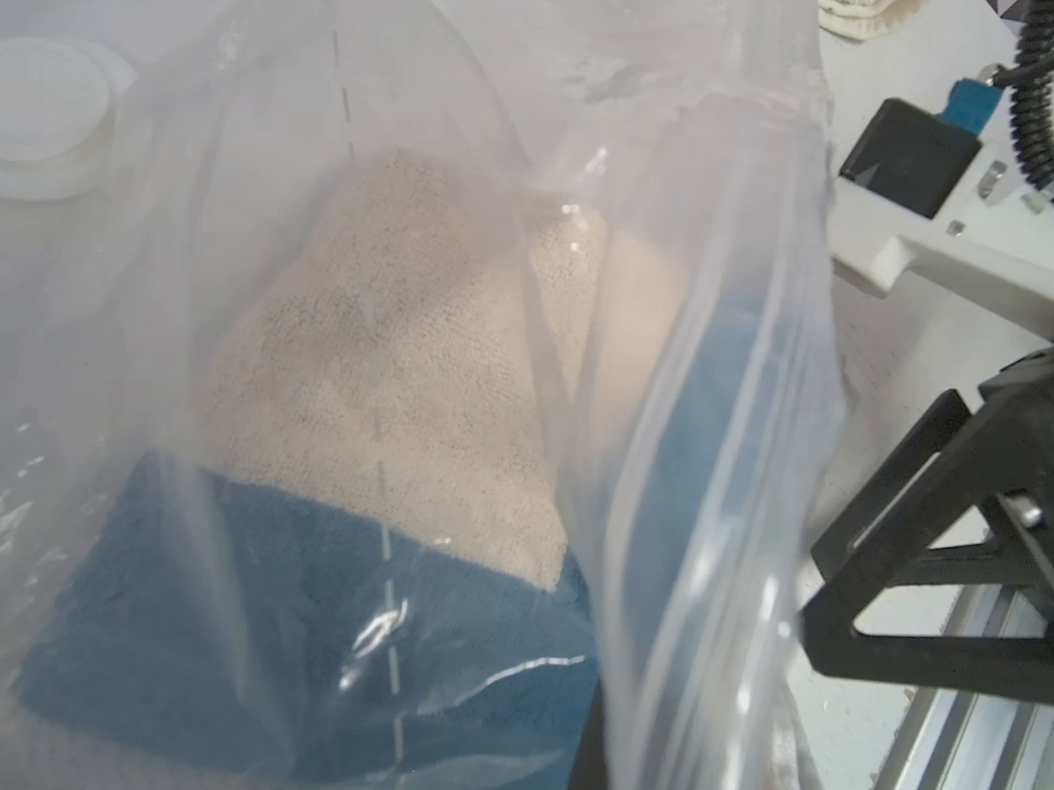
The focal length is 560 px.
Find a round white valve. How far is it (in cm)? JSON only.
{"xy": [19, 115], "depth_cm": 17.1}
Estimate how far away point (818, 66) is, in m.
0.29
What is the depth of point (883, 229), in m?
0.16
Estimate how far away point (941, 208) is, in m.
0.15
